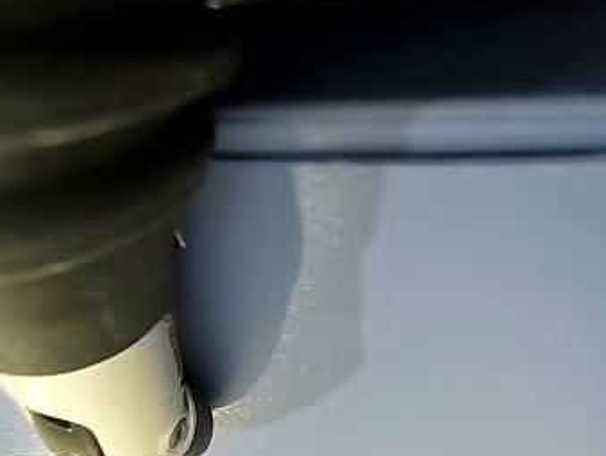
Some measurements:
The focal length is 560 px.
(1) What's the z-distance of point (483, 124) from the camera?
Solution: From the viewpoint of this photo, point (483, 124) is 6.4 cm away.
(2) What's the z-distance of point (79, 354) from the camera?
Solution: From the viewpoint of this photo, point (79, 354) is 6.8 cm away.
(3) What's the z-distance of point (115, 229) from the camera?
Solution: From the viewpoint of this photo, point (115, 229) is 5.9 cm away.
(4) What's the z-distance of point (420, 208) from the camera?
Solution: From the viewpoint of this photo, point (420, 208) is 6.9 cm away.
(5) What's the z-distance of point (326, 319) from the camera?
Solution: From the viewpoint of this photo, point (326, 319) is 7.8 cm away.
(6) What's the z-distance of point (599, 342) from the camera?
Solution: From the viewpoint of this photo, point (599, 342) is 7.7 cm away.
